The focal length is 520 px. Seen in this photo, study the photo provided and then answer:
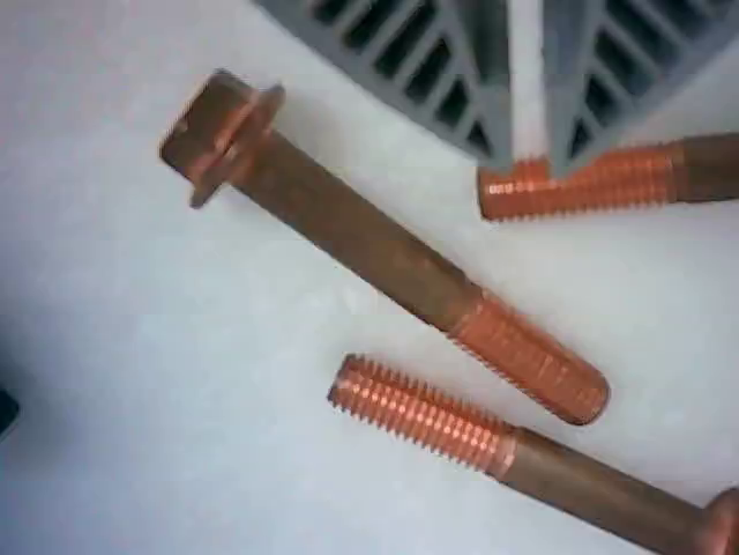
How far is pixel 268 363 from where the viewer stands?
0.177 m

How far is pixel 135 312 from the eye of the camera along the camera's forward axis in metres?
0.178

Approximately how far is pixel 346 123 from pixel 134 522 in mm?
151

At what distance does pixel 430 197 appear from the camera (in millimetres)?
190

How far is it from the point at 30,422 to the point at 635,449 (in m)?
0.198

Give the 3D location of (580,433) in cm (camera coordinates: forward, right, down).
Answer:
(17.6, 7.4, 5.4)

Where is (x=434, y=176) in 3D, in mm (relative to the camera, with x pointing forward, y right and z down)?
(192, 28, -34)

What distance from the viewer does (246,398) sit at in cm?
17.3

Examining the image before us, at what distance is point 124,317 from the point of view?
0.178m

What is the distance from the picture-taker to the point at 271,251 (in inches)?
7.38

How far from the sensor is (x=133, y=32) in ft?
0.667

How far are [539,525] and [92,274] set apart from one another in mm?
169

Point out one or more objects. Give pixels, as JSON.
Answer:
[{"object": "bolt thread", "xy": [599, 179]}]

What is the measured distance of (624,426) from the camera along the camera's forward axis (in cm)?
17.5

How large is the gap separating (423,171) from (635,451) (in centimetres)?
11.8
